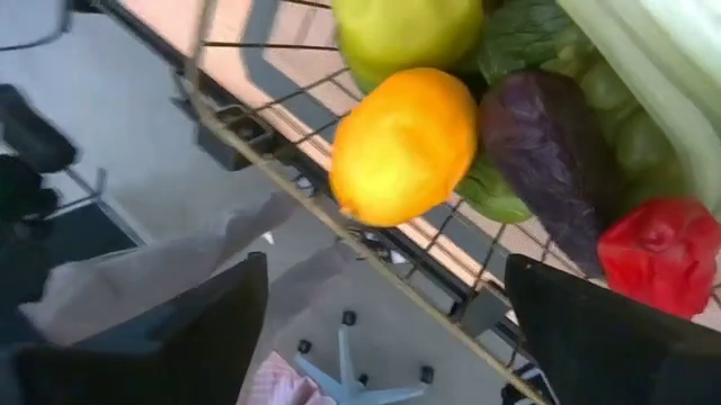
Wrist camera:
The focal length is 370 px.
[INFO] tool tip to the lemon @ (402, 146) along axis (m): 0.041
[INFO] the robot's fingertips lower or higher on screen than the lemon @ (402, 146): lower
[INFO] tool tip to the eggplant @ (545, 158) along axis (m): 0.033
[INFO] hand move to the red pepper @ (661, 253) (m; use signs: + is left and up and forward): (-0.083, +0.003, +0.004)
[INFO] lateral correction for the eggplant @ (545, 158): right
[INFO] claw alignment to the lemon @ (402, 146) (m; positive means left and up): (-0.006, +0.028)
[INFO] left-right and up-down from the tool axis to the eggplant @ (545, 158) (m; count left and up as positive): (-0.057, +0.026)
